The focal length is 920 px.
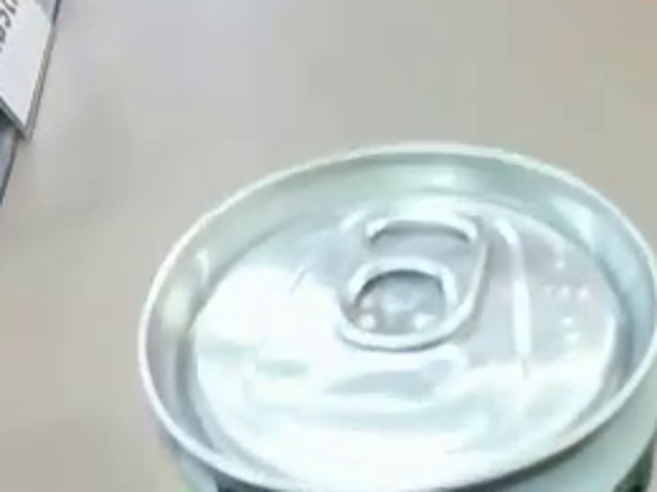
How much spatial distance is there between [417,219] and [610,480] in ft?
0.122

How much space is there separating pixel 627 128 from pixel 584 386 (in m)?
0.266

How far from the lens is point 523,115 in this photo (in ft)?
1.135

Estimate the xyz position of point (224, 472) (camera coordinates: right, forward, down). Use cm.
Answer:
(-1.0, 8.0, 2.0)

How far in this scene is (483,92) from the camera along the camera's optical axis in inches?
14.30

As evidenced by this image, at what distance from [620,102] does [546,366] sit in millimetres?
280

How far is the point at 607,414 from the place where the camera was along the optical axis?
0.265 feet

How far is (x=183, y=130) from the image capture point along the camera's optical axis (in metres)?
0.380

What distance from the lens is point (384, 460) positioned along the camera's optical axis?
0.082 m

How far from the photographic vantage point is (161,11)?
1.577 ft

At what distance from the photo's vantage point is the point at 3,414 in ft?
0.893

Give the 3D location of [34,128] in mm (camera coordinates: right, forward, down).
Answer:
(-137, 406, -53)

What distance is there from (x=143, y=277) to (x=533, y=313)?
234mm

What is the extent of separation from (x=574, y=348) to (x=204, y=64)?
35.9 cm

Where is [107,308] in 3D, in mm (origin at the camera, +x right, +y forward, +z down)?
(-74, 301, 21)

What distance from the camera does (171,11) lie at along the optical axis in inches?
18.84

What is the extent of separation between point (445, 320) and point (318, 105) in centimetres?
29.1

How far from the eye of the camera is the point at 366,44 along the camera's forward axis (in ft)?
1.347
